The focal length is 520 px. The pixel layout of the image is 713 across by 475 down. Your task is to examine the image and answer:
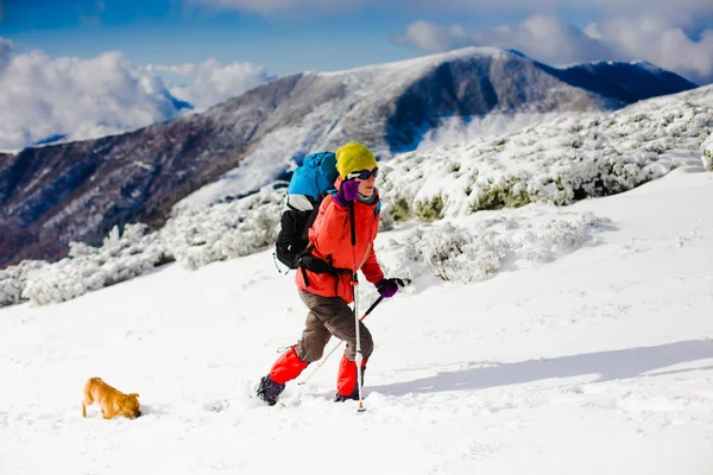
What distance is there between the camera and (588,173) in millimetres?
9266

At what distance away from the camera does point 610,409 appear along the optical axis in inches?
115

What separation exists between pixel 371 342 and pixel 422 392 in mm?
575

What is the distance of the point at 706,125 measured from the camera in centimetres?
1146

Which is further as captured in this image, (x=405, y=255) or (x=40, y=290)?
(x=40, y=290)

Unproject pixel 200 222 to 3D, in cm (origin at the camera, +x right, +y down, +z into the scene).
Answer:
(-437, -42, 1455)

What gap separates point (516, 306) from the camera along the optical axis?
5.97 meters

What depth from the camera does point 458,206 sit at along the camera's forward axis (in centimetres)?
991

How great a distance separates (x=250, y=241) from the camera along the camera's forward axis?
11492 mm

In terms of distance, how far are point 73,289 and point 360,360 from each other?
10316mm

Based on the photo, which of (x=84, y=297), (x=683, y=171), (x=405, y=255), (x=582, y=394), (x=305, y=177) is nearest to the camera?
(x=582, y=394)

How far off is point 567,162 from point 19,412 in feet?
29.3

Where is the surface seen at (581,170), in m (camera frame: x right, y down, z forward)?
(4.00, -1.19, 9.23)

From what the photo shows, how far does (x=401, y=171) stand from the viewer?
44.3ft

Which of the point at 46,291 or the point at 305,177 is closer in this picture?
the point at 305,177

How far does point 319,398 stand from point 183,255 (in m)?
8.66

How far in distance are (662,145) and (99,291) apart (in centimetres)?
1245

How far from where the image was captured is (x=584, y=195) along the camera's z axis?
30.6 feet

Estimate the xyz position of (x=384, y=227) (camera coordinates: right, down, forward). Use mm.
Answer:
(572, -207, 10641)

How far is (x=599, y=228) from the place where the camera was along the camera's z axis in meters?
7.31

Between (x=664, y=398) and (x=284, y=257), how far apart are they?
8.79ft

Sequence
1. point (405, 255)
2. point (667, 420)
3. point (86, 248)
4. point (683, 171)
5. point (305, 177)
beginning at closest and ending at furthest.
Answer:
point (667, 420) < point (305, 177) < point (405, 255) < point (683, 171) < point (86, 248)

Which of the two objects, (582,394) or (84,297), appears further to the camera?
(84,297)
